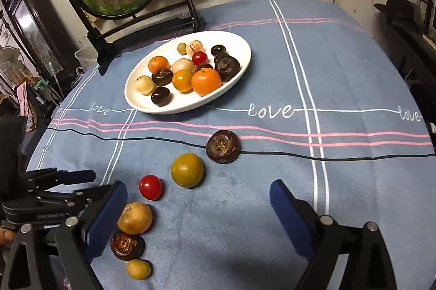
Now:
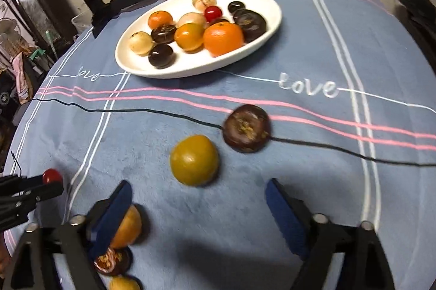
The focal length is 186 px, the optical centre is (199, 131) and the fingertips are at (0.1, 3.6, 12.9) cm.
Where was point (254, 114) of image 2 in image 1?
[226, 136]
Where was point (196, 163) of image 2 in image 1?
[187, 171]
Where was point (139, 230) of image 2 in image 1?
[150, 221]
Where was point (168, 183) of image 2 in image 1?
[170, 188]
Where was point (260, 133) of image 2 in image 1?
[230, 149]
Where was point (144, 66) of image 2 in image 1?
[148, 104]
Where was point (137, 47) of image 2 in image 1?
[141, 88]
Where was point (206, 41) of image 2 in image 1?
[193, 85]
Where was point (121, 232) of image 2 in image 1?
[138, 221]
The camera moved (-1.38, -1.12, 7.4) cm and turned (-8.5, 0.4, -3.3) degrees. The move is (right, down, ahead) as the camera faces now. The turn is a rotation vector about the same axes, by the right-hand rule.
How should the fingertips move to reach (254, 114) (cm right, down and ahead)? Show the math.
In image 1: (226, 136)
Lens distortion: small
With the camera's turn undone = (226, 136) rotated by (8.5, -0.4, 3.3) degrees = (225, 110)
Shift in x = 225 - 254 = -29 px
Pixels from centre = 225 - 199 = 26 px
Depth = (focal length × move right - pixels from centre × move ahead) / shift = (186 × (-1.38) - 26 × 7.4) / (-29) = (-256.68 - 192.4) / (-29) = -449.08 / (-29) = 15.5 cm
Right of the camera = (x - centre x) × depth / focal length = (254 - 199) × 15.5 / 186 = 4.6 cm
Down from the camera = (y - centre y) × depth / focal length = (114 - 131) × 15.5 / 186 = -1.4 cm
From the fingertips = (right, down, depth) - fingertips = (4.6, -1.4, 15.5) - (0.1, 3.6, 12.9) = (4.5, -5.0, 2.6) cm
Would closing now pinch that exact spot? no
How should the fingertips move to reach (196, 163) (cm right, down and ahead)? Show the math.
In image 1: (187, 171)
Lens distortion: small
With the camera's turn undone = (187, 171) rotated by (8.5, -0.4, 3.3) degrees = (184, 142)
Shift in y = 142 - 163 = -21 px
Pixels from centre = 142 - 131 = 11 px
Depth = (focal length × move down - pixels from centre × move ahead) / shift = (186 × (-1.12) - 11 × 7.4) / (-21) = (-208.32 - 81.4) / (-21) = -289.72 / (-21) = 13.8 cm
Right of the camera = (x - centre x) × depth / focal length = (196 - 199) × 13.8 / 186 = -0.2 cm
Down from the camera = (y - centre y) × depth / focal length = (163 - 131) × 13.8 / 186 = 2.4 cm
From the fingertips = (right, down, depth) - fingertips = (-0.2, 2.4, 13.8) - (0.1, 3.6, 12.9) = (-0.3, -1.2, 0.9) cm
Would closing now pinch that exact spot? maybe
